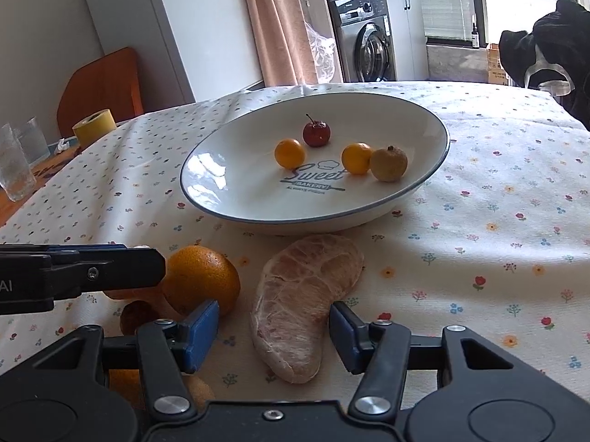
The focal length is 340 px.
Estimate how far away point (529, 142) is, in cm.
24.0
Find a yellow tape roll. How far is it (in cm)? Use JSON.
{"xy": [98, 123], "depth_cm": 52.6}
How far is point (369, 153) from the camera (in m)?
0.239
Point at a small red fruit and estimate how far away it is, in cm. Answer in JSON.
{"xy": [317, 133], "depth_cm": 29.4}
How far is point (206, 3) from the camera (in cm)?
92.0
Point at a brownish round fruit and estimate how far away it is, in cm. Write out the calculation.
Pixel: (389, 162)
Edges: (388, 146), (388, 182)
Apparent span = 182 - 146 = 36 px
Physical span ≈ 2.5 cm
Distance = focal length × physical span / apparent span = 340 × 2.5 / 36 = 23.6 cm
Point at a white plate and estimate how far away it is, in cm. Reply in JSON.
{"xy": [234, 179], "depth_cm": 28.1}
